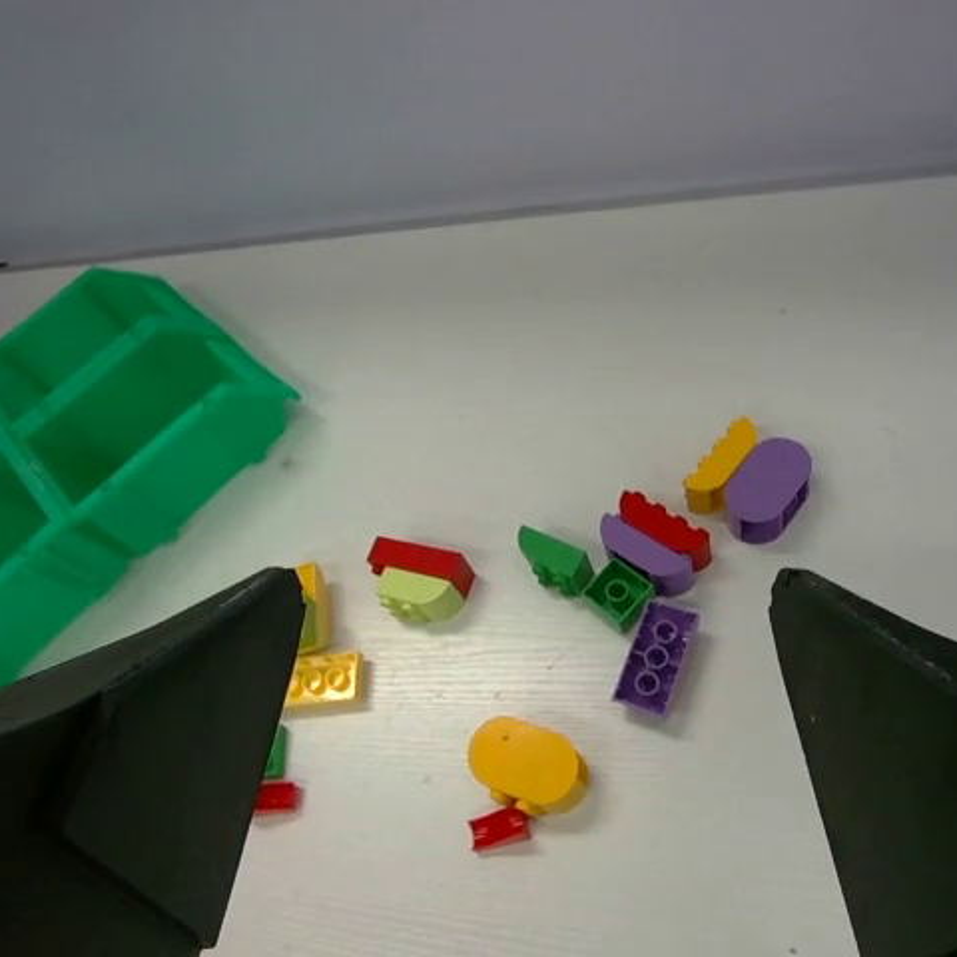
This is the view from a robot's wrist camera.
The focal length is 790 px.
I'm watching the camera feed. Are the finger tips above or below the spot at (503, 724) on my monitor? above
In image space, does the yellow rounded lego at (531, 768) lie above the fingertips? no
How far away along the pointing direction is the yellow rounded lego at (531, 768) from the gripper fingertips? 74 millimetres
